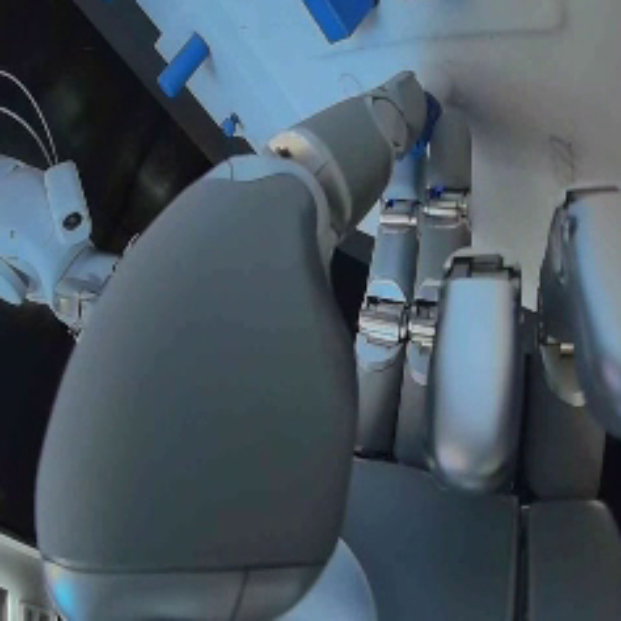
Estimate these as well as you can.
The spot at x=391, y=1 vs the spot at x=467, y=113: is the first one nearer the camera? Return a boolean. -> true
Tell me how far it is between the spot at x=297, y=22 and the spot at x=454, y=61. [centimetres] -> ~7.7 cm
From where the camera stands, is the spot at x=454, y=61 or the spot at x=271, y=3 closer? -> the spot at x=454, y=61
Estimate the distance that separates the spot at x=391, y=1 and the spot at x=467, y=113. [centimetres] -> ~4.8 cm
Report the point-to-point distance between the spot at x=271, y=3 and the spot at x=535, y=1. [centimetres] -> ~12.3 cm
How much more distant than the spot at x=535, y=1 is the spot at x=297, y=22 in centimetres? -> ~7.6 cm
